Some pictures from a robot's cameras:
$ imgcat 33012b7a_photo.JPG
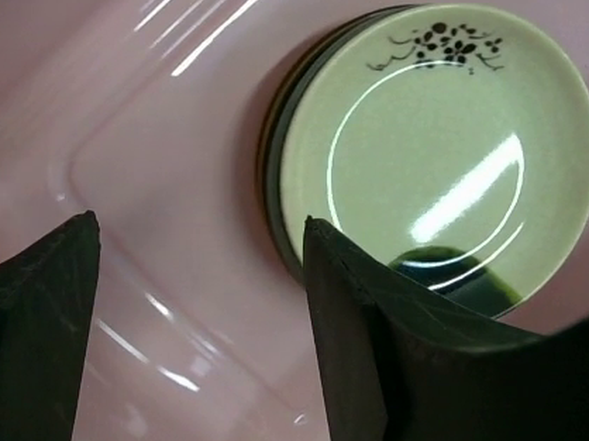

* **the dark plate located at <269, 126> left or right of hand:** Right.
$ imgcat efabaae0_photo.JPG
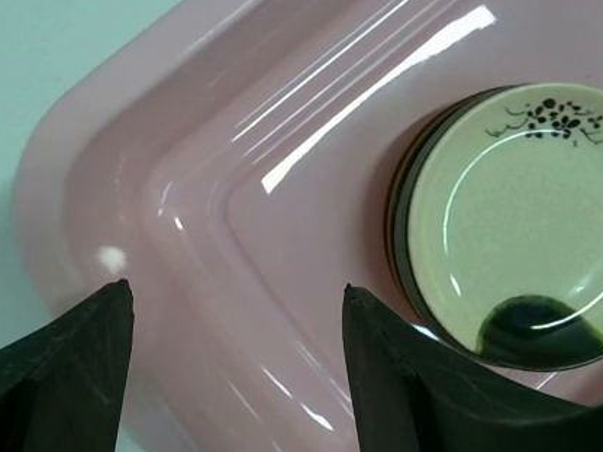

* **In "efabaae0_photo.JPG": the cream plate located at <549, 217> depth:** 0.302 metres.
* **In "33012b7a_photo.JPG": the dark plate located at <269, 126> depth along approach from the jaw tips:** 0.087 metres.
